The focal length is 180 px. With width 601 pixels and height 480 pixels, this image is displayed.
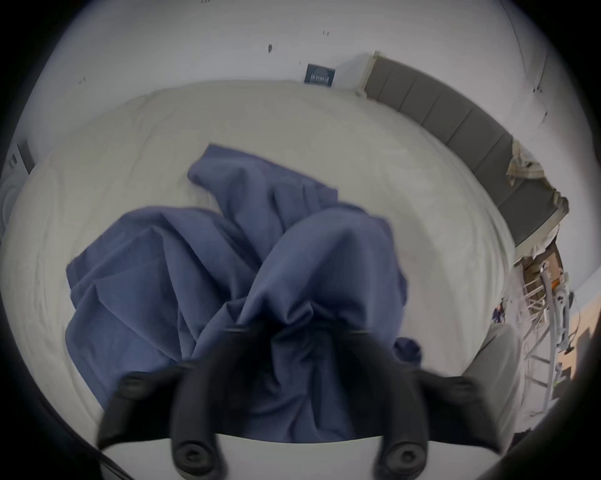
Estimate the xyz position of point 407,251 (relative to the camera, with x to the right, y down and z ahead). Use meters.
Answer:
(0.146, 0.014, 0.218)

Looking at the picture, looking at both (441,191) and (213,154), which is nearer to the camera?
(213,154)

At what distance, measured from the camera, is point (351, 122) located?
39.7 cm

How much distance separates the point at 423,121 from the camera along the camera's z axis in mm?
543

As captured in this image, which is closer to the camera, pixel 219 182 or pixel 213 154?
pixel 219 182

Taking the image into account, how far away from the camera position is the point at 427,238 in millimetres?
244

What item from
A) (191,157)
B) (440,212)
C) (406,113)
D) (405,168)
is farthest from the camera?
(406,113)

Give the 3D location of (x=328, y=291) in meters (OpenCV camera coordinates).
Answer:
(0.017, 0.032, 0.108)

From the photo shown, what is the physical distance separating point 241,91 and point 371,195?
53.6cm

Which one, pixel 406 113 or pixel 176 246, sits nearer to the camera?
pixel 176 246

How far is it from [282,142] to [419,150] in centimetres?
44.0

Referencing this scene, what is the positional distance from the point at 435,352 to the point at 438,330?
31mm

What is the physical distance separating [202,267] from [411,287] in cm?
23.0

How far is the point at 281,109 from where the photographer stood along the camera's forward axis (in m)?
0.350

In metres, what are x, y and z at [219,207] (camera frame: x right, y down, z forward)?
(-0.088, -0.036, 0.178)

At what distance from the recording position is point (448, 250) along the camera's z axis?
24.9cm

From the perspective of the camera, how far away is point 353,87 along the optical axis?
2.662 ft

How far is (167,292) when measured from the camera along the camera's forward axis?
118mm

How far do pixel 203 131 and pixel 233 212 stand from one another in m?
0.212

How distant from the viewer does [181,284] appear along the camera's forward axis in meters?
0.111

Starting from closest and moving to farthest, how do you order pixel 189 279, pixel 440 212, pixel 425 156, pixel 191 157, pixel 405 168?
pixel 189 279 < pixel 191 157 < pixel 440 212 < pixel 405 168 < pixel 425 156

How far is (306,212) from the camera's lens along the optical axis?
0.182 meters

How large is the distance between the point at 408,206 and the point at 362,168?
104 mm
